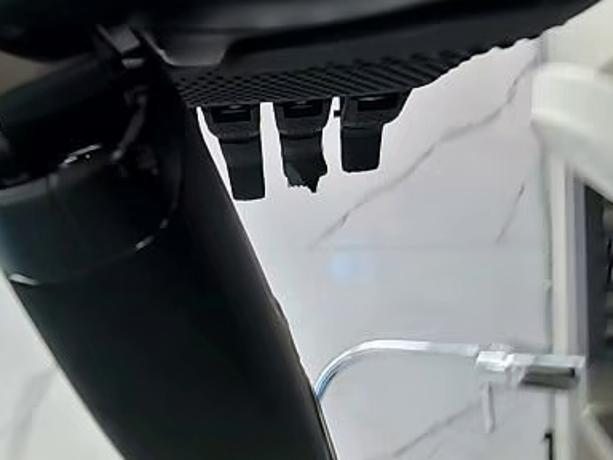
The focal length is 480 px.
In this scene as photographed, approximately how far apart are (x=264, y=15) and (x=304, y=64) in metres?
0.014

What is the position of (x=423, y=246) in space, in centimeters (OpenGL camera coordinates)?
(16.0, -2.4, -71.7)

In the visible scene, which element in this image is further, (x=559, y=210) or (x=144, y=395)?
(x=559, y=210)

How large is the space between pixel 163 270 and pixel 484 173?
693mm

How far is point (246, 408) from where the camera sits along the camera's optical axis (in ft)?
0.232

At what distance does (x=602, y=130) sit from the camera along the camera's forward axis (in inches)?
13.71

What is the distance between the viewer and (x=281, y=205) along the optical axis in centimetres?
75.0

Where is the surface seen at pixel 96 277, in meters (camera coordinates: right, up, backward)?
(-0.025, -0.006, -0.056)

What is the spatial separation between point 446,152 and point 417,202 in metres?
0.078

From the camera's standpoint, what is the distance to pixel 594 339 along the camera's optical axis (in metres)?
0.549

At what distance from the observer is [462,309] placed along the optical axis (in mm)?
710

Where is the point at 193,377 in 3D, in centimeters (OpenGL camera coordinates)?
(-1.6, -2.1, -6.6)

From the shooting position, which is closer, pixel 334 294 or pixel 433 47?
pixel 433 47

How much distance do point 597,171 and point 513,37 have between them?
1.144 feet

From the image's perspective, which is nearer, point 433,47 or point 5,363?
point 433,47

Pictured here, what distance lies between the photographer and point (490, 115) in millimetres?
694

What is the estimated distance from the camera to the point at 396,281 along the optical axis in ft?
2.376

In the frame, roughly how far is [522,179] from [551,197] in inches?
1.65

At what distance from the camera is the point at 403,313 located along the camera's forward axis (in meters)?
0.724

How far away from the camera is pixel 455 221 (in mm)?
709
